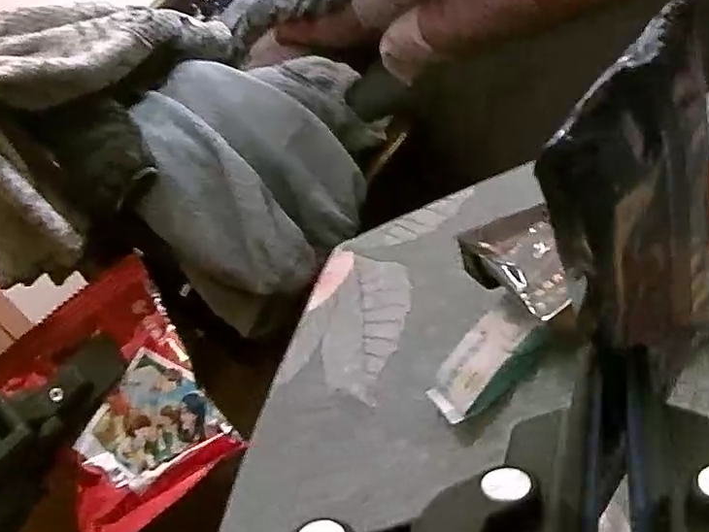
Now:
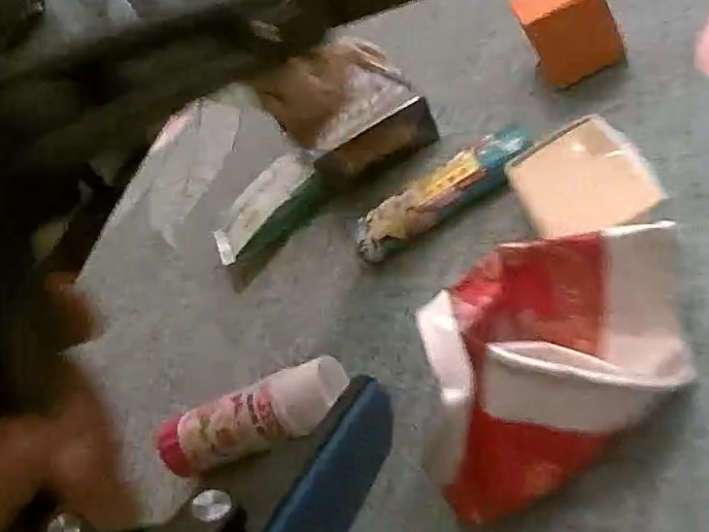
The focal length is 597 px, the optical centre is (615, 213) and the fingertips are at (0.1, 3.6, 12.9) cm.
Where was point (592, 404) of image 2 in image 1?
out of view
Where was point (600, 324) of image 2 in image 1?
out of view
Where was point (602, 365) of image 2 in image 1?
out of view
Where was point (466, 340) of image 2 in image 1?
out of view
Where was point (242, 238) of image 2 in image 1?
[466, 397]
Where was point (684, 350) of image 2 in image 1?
out of view
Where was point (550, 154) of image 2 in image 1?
out of view
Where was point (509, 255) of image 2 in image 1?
out of view
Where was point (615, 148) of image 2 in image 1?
out of view
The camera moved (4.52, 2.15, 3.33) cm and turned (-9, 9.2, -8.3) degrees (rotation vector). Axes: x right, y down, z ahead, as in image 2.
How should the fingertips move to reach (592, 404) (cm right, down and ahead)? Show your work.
In image 1: out of view, so can't triangulate
Depth ~ 13.6 cm
Right of the camera ~ -0.5 cm
Down from the camera ~ 4.5 cm
Offset = (right, down, depth) - fingertips = (-0.5, 4.5, 13.6) - (0.1, 3.6, 12.9) = (-0.6, 0.9, 0.7) cm
Between the fingers? maybe
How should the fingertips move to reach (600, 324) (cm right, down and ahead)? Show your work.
In image 1: out of view, so can't triangulate
Depth ~ 14.6 cm
Right of the camera = (x - centre x) * depth / focal length = (600 - 615) * 14.6 / 597 = -0.4 cm
Down from the camera = (y - centre y) * depth / focal length = (324 - 213) * 14.6 / 597 = 2.7 cm
Offset = (right, down, depth) - fingertips = (-0.4, 2.7, 14.6) - (0.1, 3.6, 12.9) = (-0.5, -0.9, 1.7) cm
Between the fingers? no
